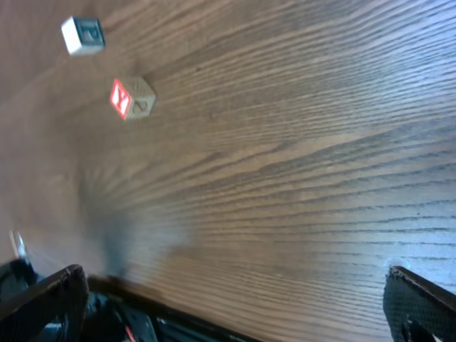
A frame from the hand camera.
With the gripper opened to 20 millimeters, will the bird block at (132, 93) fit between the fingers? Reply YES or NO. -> NO.
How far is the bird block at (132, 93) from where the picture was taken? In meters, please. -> 0.299
